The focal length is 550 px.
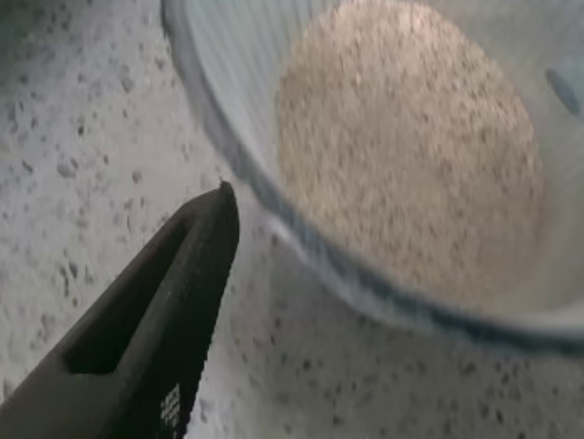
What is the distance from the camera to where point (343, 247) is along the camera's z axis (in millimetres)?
149

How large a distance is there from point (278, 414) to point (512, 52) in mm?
126

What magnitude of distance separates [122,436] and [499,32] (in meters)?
0.15

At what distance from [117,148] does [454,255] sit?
0.10m

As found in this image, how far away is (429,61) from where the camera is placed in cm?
16.5

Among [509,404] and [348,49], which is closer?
[509,404]

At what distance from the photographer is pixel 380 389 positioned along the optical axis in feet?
0.48

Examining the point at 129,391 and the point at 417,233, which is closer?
the point at 129,391

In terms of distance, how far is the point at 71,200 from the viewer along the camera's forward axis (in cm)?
16.8

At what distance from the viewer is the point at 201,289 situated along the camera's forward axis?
10.3 cm

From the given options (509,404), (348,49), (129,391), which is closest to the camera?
(129,391)

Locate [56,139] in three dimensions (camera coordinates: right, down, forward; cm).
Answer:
(-6.8, -2.3, 17.2)

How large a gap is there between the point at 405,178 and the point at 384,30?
0.155ft

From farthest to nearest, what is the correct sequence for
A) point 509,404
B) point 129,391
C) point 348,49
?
point 348,49 > point 509,404 > point 129,391

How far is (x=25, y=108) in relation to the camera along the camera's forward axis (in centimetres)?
17.6

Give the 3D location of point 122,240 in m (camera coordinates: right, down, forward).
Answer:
(-0.047, 0.006, 0.163)

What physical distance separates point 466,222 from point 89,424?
0.371 feet

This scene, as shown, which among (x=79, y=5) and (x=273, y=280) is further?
(x=79, y=5)

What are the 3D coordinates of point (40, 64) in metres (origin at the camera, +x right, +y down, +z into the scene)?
(-0.074, -0.046, 0.179)

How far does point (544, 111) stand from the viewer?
0.16 m

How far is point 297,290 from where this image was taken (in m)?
0.16

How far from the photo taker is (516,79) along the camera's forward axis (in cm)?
16.1

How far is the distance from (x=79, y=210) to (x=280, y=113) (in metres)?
0.06
